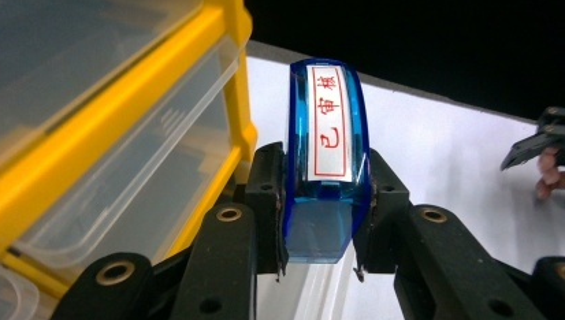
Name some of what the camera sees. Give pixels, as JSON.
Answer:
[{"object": "blue stamp", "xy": [327, 159]}]

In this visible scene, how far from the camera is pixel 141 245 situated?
0.137m

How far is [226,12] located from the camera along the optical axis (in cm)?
13.8

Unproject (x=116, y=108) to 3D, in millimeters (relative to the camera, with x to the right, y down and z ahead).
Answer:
(-54, -17, 97)

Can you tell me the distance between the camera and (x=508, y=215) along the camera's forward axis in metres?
0.317

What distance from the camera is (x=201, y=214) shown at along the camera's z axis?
182mm

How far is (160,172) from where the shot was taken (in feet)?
0.447

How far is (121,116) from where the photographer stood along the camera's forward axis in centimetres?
9.9

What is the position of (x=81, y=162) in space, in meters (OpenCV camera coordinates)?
(-0.060, 0.001, 0.089)

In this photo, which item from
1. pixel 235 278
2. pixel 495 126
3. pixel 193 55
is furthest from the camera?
pixel 495 126

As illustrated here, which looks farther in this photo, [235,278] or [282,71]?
[282,71]

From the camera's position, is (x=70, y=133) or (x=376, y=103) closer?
(x=70, y=133)

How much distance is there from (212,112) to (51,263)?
3.96 inches

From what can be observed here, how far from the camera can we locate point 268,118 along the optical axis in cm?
40.6

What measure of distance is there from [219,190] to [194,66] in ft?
0.298

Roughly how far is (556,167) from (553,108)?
0.194 ft

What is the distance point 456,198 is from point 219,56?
12.12 inches

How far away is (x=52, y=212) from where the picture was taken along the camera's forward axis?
86mm
